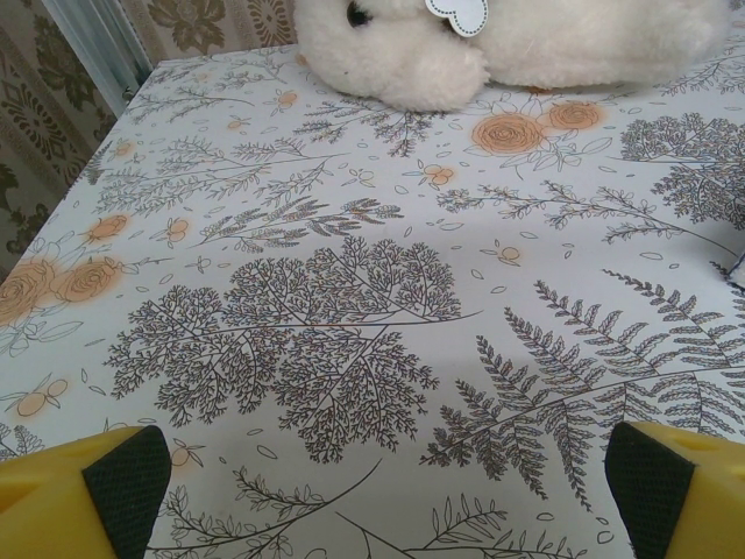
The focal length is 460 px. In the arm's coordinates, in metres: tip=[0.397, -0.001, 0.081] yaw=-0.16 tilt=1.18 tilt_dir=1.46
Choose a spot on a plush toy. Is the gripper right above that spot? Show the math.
Plush toy: pixel (389, 51)
Where the gripper would land: (410, 525)
Gap right in the picture: about 0.004 m
Gap up in the picture: about 0.230 m
Picture right, in the arm's axes = (cos(yaw), sin(yaw)) = (cos(-0.16), sin(-0.16)) = (0.987, -0.159)
Picture up, in the arm's axes = (-sin(yaw), cos(yaw)) = (0.159, 0.987)
Move = gap right * picture right + gap up * picture up = 0.004 * (0.987, -0.159) + 0.230 * (0.159, 0.987) = (0.041, 0.226) m
Goal = tip + move = (0.397, -0.001) + (0.041, 0.226) = (0.438, 0.225) m
Length of the move = sqrt(0.041^2 + 0.226^2) = 0.230 m
Lined up (within 0.02 m)? 0.230 >= 0.02, so no
